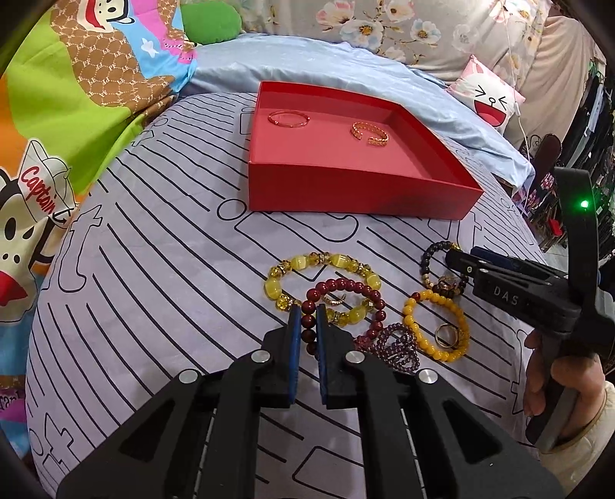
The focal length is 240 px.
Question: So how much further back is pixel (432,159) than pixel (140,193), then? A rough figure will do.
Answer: 10 cm

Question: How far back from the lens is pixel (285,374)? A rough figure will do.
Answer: 7 cm

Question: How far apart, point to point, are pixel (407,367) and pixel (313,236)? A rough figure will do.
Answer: 12 cm

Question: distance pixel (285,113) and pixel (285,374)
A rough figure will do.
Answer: 36 cm

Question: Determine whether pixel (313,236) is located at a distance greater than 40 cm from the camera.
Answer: no

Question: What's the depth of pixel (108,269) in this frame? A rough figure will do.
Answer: 14 cm

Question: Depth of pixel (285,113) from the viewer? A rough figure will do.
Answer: 32 cm

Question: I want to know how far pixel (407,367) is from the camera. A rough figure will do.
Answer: 14 cm

